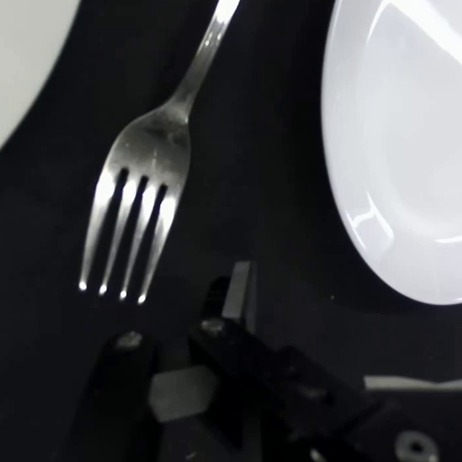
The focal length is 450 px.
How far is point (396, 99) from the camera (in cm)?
19.4
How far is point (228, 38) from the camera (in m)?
0.150
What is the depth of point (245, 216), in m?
0.168
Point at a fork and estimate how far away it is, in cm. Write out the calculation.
Position in the image: (149, 152)
Edge pixels: (127, 125), (190, 146)
Span in pixels = √((190 - 127)² + (146 - 125)²) = 66 px
Actual span ≈ 2.0 cm
Depth = focal length × actual span / span in pixels = 450 × 2.0 / 66 = 13.6 cm
